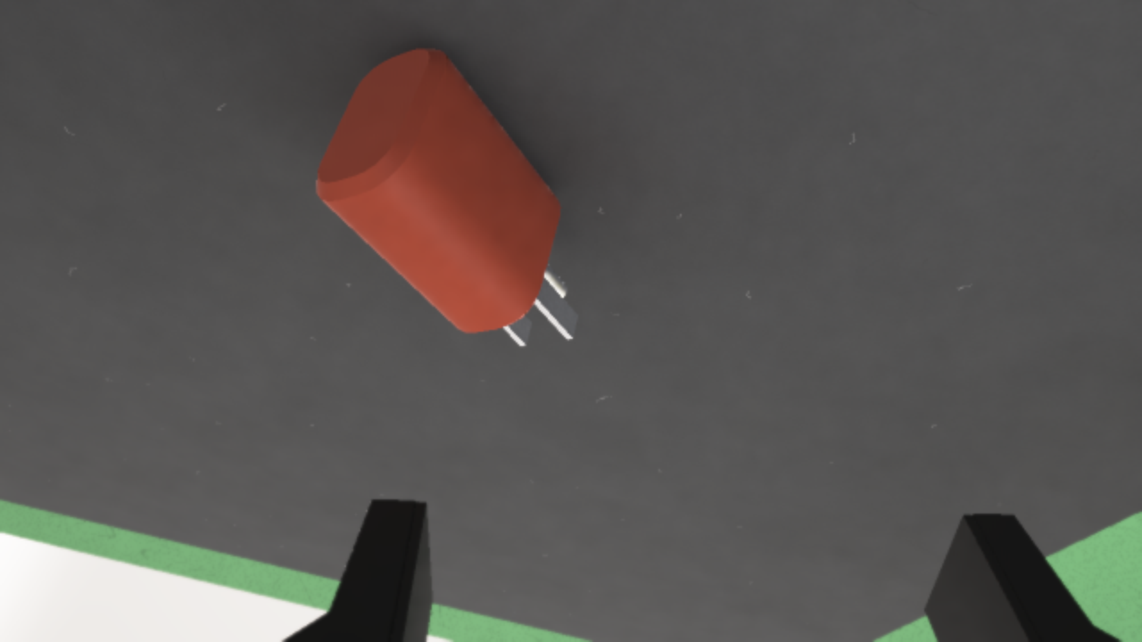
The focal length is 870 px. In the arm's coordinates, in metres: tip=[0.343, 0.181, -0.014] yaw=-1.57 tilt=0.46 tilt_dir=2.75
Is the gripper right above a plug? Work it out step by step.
Plug: pixel (446, 197)
Spot straight below the gripper: (738, 169)
Offset right in the picture ≈ -0.052 m
Offset up in the picture ≈ 0.012 m (measured in the arm's xy plane; from this camera angle, the point appears below the landing spot)
Picture right, in the arm's axes = (cos(yaw), sin(yaw)) = (cos(-1.57), sin(-1.57)) = (0.001, -1.000)
Picture up, in the arm's axes = (-sin(yaw), cos(yaw)) = (1.000, 0.001)
Move = offset right · picture right + offset up · picture up = -0.052 · (0.001, -1.000) + 0.012 · (1.000, 0.001) = (0.012, 0.052) m
New position = tip + move = (0.343, 0.181) + (0.012, 0.052) = (0.355, 0.233) m
Distance to move = √(0.012² + 0.052²) = 0.053 m
Lined up (within 0.02 m)? 0.053 ≥ 0.02, so no
